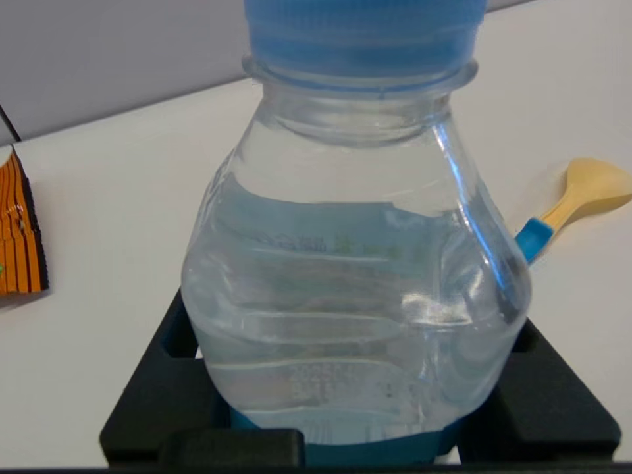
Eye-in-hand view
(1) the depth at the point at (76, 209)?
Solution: 0.273 metres
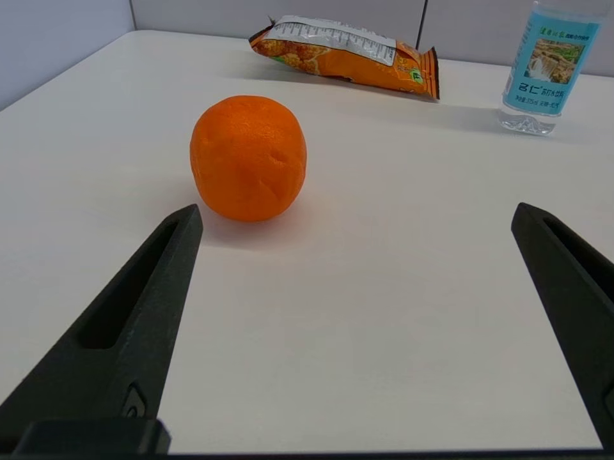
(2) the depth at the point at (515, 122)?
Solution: 0.408 metres
